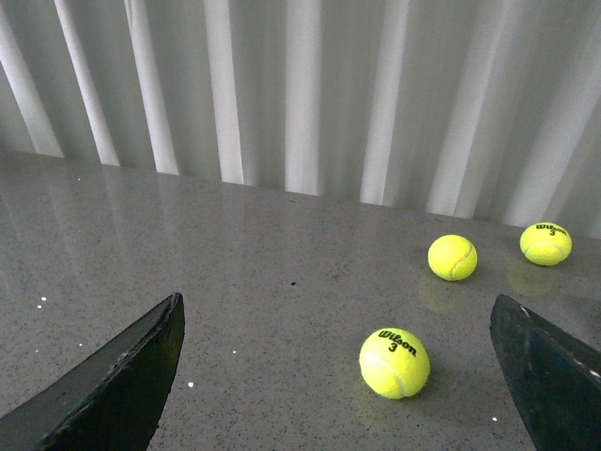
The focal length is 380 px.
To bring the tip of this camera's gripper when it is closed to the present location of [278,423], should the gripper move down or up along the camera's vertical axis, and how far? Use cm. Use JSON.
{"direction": "down", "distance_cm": 15.7}

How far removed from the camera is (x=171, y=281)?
1.684ft

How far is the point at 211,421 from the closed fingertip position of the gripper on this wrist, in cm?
30.3

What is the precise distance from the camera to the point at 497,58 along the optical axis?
0.553 m

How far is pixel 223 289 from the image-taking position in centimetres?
50.2

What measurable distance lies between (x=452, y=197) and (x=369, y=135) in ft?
0.623

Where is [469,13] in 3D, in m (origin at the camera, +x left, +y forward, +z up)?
(-0.248, 0.545, 0.319)

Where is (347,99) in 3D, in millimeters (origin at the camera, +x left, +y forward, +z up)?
(-83, 649, 229)

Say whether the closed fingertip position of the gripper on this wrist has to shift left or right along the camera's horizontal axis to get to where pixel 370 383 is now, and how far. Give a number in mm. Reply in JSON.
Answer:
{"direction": "right", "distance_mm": 60}

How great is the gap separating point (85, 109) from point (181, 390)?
2.245ft

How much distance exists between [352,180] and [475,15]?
1.064ft

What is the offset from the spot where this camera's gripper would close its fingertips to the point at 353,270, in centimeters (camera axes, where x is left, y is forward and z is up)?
(-7.0, 45.2, -3.6)

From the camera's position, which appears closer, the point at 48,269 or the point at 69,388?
the point at 69,388

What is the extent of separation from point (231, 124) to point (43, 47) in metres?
0.416

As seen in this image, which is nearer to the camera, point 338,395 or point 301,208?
point 338,395

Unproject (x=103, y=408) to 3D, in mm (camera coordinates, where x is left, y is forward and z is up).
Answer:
(35, 66, -31)

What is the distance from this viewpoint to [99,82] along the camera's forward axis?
2.460 feet

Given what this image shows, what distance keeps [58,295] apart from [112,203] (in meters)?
0.257

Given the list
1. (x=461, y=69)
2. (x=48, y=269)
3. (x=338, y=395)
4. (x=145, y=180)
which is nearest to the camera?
(x=338, y=395)

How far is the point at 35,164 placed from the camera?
837 mm

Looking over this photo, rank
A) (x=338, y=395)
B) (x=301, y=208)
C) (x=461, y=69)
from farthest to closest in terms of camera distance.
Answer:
(x=301, y=208)
(x=461, y=69)
(x=338, y=395)

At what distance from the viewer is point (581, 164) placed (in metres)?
0.601

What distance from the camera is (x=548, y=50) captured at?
1.796ft

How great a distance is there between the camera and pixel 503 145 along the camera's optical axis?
63.0cm

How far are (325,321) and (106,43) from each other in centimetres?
66.5

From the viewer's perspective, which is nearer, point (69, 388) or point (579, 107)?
point (69, 388)

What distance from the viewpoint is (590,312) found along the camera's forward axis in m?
0.496
